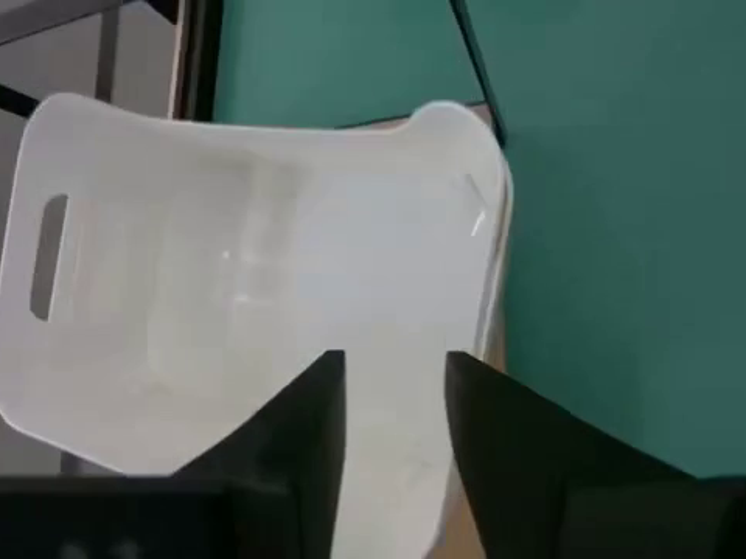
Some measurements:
Give the horizontal offset in the image from the fingertips to the white basket at <269, 246>. 5.9 cm left
What forward advance puts the fingertips level with the white basket at <269, 246>? 19.3 cm
